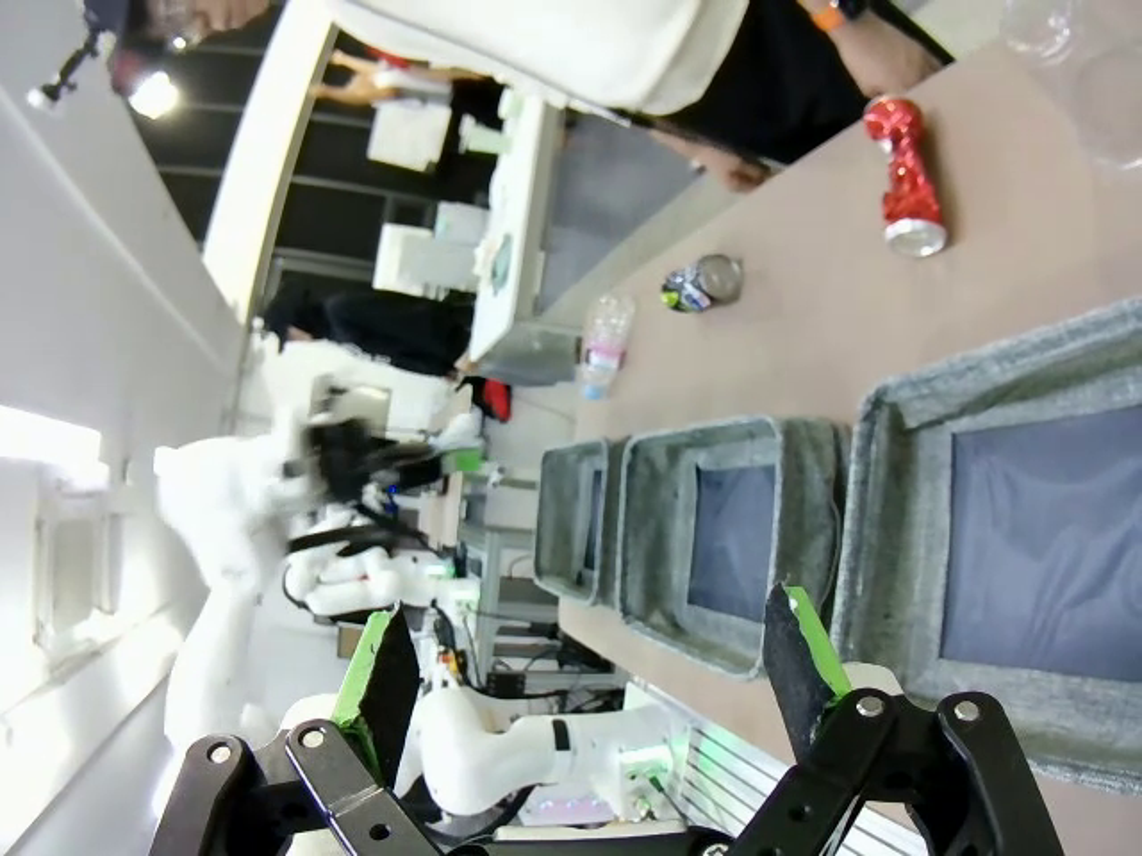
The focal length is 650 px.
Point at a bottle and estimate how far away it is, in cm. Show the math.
Location: (616, 329)
Opposite edges: (583, 342), (625, 352)
Span in the image = √((625 - 583)² + (352 - 342)²) = 43 px
Actual span ≈ 6.7 cm
Depth = focal length · actual span / span in the image = 650 · 6.7 / 43 = 101.3 cm
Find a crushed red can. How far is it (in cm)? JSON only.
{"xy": [894, 120], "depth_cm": 42.3}
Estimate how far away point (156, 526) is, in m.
3.552
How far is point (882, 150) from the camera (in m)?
0.496
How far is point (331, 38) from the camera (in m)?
5.443
